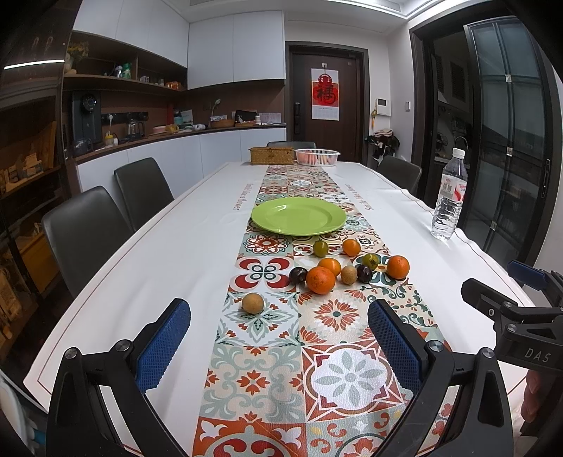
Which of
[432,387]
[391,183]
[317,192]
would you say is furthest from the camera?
[391,183]

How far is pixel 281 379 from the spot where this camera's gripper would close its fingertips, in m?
0.119

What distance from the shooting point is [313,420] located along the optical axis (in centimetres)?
14.3

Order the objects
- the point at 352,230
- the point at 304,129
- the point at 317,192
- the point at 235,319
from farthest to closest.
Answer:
the point at 304,129
the point at 317,192
the point at 352,230
the point at 235,319

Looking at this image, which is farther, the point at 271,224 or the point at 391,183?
the point at 391,183

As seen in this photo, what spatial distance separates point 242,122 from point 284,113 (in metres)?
0.474

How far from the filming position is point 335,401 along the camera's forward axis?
0.517 ft

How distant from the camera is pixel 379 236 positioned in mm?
437

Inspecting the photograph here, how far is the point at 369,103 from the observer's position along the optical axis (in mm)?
1993

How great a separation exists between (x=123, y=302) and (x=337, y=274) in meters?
0.340

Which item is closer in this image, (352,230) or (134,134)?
(352,230)

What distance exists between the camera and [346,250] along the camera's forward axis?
36.9 centimetres

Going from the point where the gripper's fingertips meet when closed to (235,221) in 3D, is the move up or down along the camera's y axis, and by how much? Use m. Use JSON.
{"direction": "up", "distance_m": 0.075}

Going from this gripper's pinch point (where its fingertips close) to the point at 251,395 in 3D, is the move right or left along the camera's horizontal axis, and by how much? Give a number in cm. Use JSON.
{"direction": "left", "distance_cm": 2.7}

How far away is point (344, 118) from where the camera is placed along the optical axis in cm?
226.0

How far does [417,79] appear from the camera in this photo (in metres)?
1.301

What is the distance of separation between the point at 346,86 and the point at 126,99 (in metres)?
2.376

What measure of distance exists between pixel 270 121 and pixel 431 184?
1.849m

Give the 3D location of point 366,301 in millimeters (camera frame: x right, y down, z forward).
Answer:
(123, 87, 278)

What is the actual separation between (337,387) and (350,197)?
598mm

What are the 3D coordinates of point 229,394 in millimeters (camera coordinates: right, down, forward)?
(-48, 152, 167)

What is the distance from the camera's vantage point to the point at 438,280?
29.8 cm

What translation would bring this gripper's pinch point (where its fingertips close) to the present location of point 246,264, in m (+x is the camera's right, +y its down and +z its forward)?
(-0.056, 0.008, 0.231)

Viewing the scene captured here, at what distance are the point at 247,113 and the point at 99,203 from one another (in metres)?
1.898

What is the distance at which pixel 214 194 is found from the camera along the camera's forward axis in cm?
72.2

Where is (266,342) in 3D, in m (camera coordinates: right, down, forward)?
(-0.015, 0.118, 0.227)

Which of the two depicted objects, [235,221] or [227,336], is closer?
[227,336]
